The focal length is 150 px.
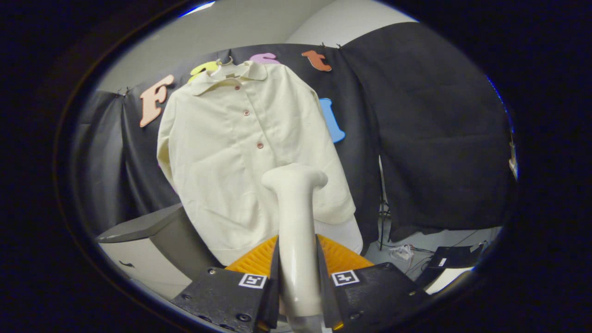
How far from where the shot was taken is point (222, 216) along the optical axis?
0.946 ft

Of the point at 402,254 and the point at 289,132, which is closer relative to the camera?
the point at 289,132

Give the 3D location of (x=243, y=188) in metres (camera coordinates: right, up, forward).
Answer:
(-0.122, -0.042, 0.319)

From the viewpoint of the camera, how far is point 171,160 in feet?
0.88

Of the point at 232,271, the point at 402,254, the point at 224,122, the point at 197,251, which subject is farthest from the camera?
the point at 402,254

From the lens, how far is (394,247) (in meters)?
0.86

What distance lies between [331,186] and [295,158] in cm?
12.1

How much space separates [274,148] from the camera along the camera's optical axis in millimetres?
355

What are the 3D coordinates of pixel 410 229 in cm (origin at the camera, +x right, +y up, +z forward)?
(87.8, -51.8, 87.5)

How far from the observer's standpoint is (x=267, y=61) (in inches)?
27.63

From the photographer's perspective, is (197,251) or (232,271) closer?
(232,271)

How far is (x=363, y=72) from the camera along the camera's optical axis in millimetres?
779

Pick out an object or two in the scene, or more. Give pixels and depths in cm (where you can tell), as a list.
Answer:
- grey-topped white cabinet (148, 245)
- smooth cream-white plastic garment steamer (296, 222): 12.7 cm
- square black-and-white marker (252, 280): 6.1 cm
- black cloth wall (425, 129): 60.7 cm

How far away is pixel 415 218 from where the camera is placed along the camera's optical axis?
808 mm

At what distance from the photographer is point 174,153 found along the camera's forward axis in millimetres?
271

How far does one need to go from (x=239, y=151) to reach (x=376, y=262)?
1.26 m

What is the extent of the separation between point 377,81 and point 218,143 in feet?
3.40

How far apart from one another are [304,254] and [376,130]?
3.224 feet
